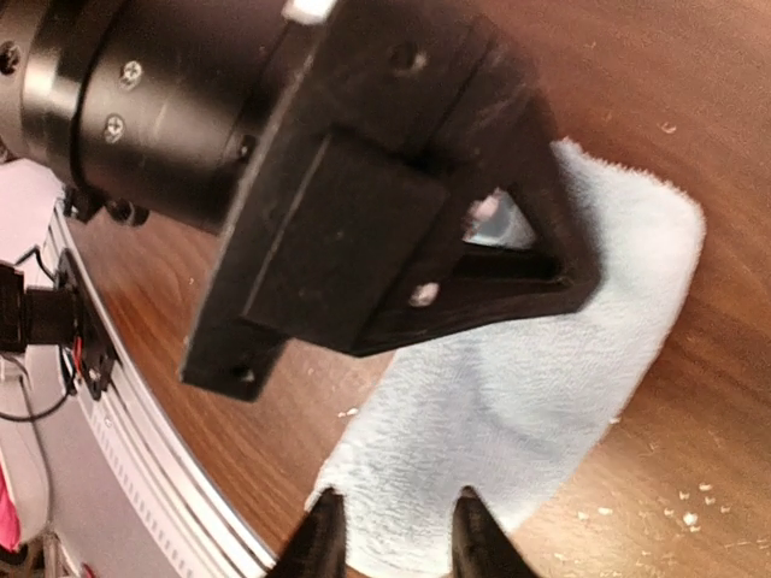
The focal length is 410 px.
Operator: How far left or right should I steer the arm to line up with the towel at (499,408)?
(A) left: 3.3 centimetres (B) right: 3.3 centimetres
Robot: B
Operator: Distance of the towel at (499,408) from the lens?
(A) 2.7 centimetres (B) 12.5 centimetres (C) 5.8 centimetres
Robot: B
